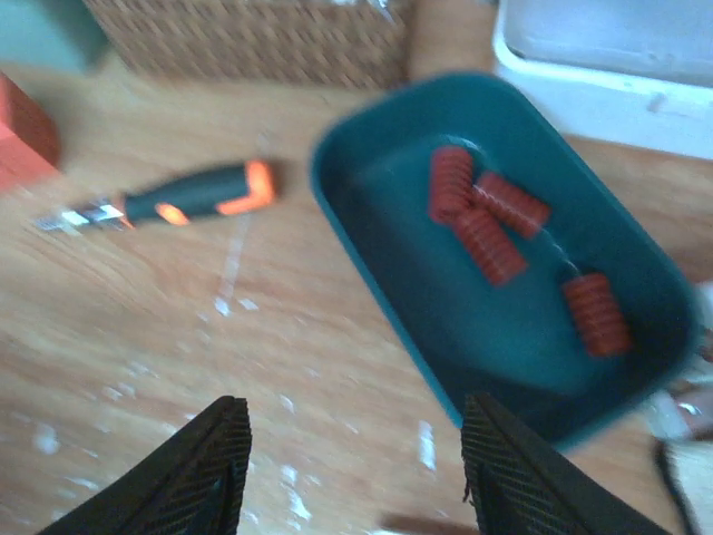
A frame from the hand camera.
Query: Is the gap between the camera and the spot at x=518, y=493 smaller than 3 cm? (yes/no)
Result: no
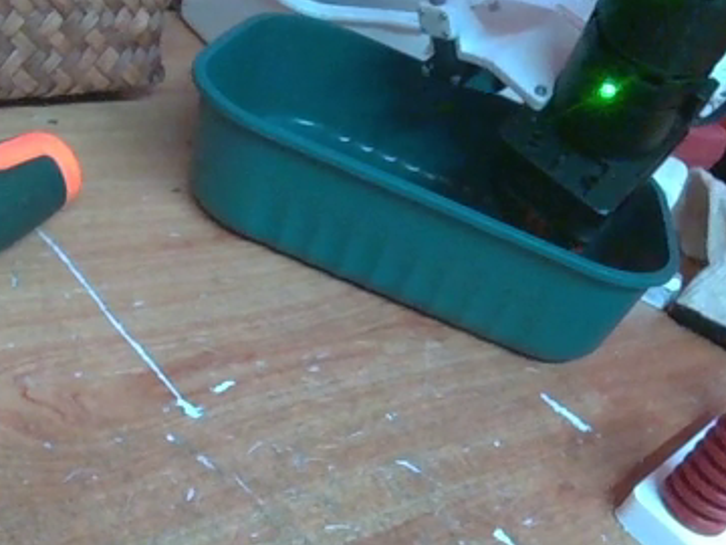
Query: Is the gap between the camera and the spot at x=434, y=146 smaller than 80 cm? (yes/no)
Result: yes
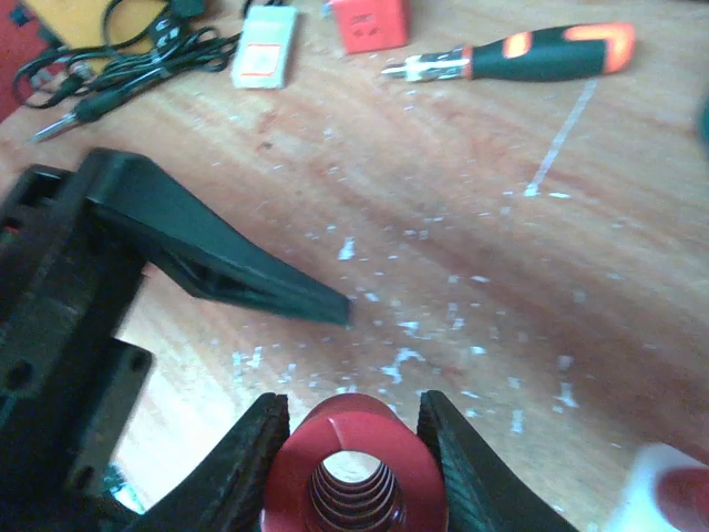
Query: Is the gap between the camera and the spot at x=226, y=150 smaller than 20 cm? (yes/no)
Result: no
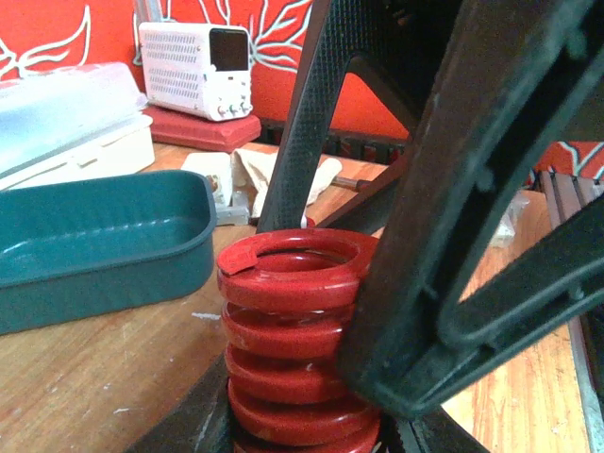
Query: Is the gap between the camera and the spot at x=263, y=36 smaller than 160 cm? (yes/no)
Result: yes
